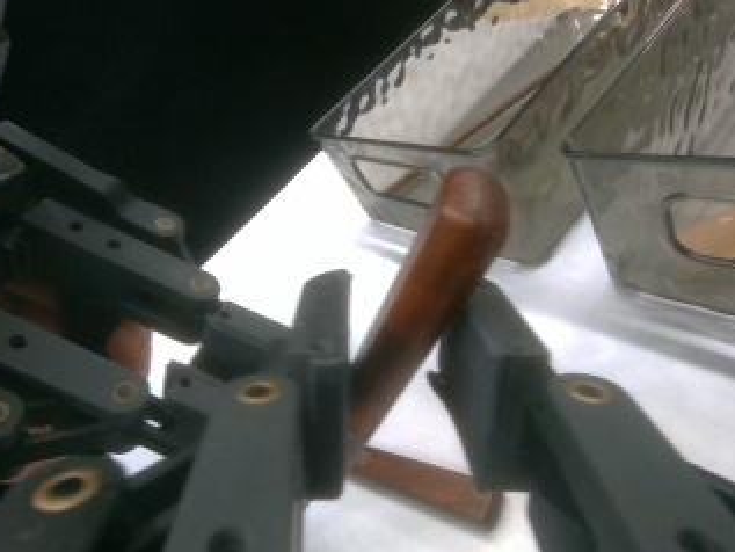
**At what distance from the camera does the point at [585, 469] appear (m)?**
Approximately 0.057 meters

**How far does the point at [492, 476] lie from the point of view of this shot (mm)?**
Approximately 79 millimeters

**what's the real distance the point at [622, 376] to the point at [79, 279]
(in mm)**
Approximately 190 millimeters

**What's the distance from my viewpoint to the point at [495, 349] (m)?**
Approximately 0.073 meters

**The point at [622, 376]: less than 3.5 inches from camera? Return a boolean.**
False

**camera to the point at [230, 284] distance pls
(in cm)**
Approximately 40.5 centimeters

